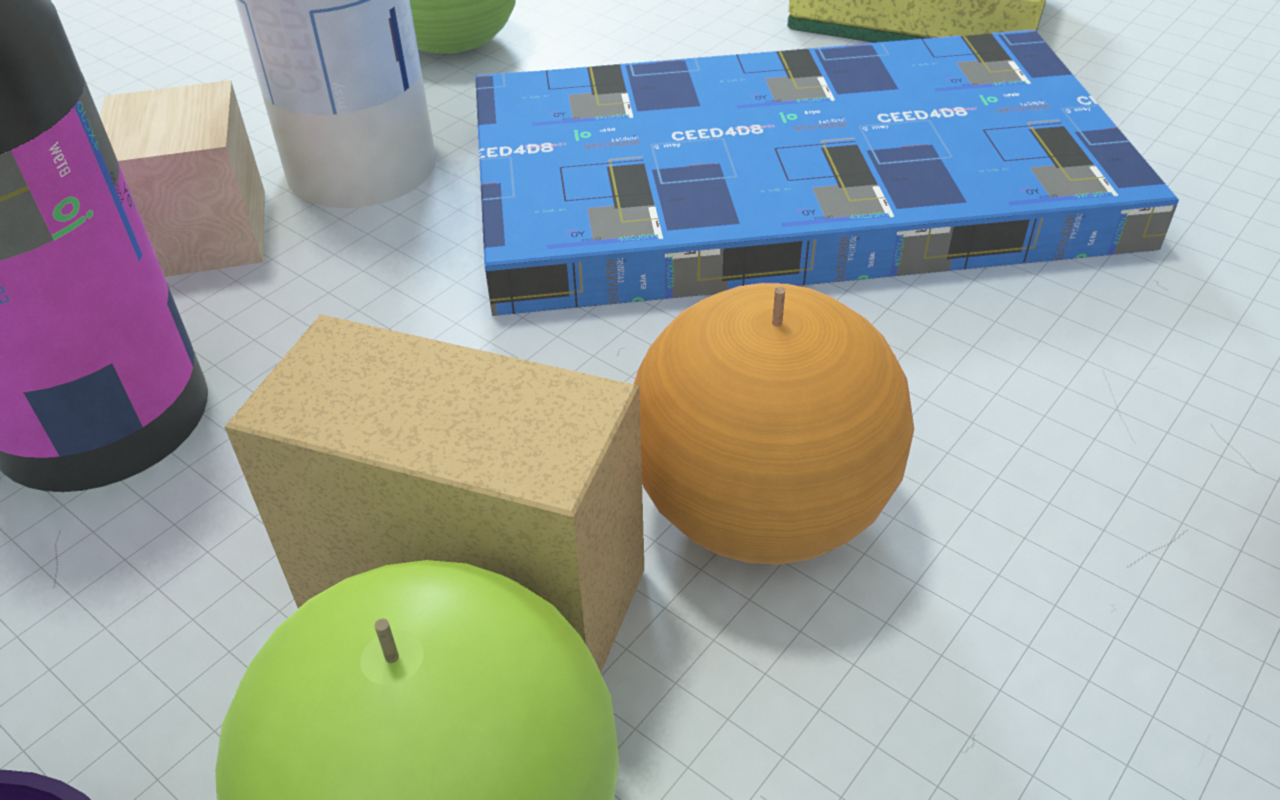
Could you estimate how far the box at (447, 469) is from the camera (millimetres)? -> ~232 mm.
Could you estimate how far the block at (190, 174) is from the camera (millimetres)? -> ~372 mm.
Could you estimate how far the surface at (525, 302) is from the camera (millimetres)? -> ~374 mm.
Could you estimate how far the surface at (842, 125) is from the camera (millimetres)? -> ~418 mm.
Could you estimate how far the surface at (348, 74) is from the camera (millimetres)? -> ~389 mm.
Could you estimate how far the surface at (1079, 129) is from the camera (millimetres)? -> ~412 mm.
